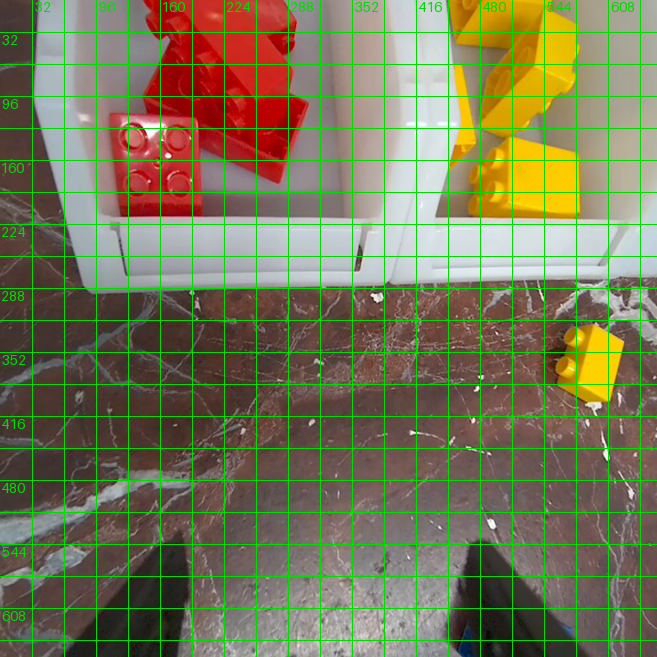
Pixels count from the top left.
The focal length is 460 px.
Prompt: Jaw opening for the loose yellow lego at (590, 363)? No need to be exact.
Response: roughly 0.03 m

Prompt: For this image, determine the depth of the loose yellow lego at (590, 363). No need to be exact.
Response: roughly 0.23 m

